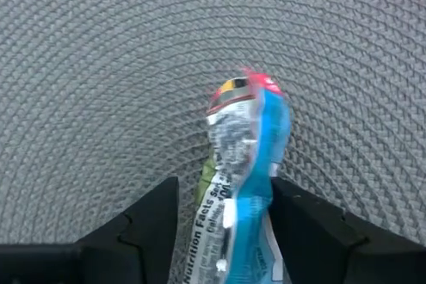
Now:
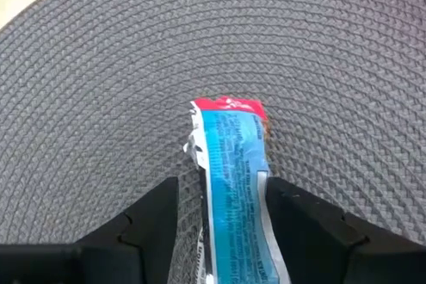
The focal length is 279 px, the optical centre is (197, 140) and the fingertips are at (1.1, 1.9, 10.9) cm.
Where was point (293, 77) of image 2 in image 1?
[280, 42]
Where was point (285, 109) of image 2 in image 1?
[273, 76]
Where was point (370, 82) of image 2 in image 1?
[361, 47]
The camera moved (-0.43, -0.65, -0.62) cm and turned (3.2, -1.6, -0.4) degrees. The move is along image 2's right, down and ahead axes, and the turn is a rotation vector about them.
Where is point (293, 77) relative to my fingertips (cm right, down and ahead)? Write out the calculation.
Match in image 1: (280, 42)
Lens distortion: small
Without the rotation = (280, 42) rotated by (-3.2, 1.6, 0.4) degrees = (288, 59)
Disparity in y = 59 - 77 = -18 px
Pixels from centre = 59 - 140 = -81 px
Depth = (focal length · move down - pixels from centre · move ahead) / disparity = (279 · (-0.65) - (-81) · (-0.62)) / (-18) = (-181.35 - 50.22) / (-18) = -231.57 / (-18) = 12.9 cm
Right of the camera = (x - centre x) · depth / focal length = (293 - 197) · 12.9 / 279 = 4.4 cm
Down from the camera = (y - centre y) · depth / focal length = (77 - 140) · 12.9 / 279 = -2.9 cm
From the fingertips = (right, down, depth) - fingertips = (4.4, -2.9, 12.9) - (1.1, 1.9, 10.9) = (3.3, -4.8, 2.0) cm
Between the fingers? no
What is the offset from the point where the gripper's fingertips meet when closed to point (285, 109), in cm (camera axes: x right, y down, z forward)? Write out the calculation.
Match in image 1: (273, 76)
Lens distortion: small
Without the rotation = (273, 76) rotated by (-3.2, 1.6, 0.4) degrees = (281, 92)
Disparity in y = 92 - 109 = -17 px
Pixels from centre = 92 - 140 = -48 px
Depth = (focal length · move down - pixels from centre · move ahead) / disparity = (279 · (-0.65) - (-48) · (-0.62)) / (-17) = (-181.35 - 29.76) / (-17) = -211.11 / (-17) = 12.4 cm
Right of the camera = (x - centre x) · depth / focal length = (285 - 197) · 12.4 / 279 = 3.9 cm
Down from the camera = (y - centre y) · depth / focal length = (109 - 140) · 12.4 / 279 = -1.4 cm
From the fingertips = (right, down, depth) - fingertips = (3.9, -1.4, 12.4) - (1.1, 1.9, 10.9) = (2.8, -3.3, 1.5) cm
Between the fingers? no
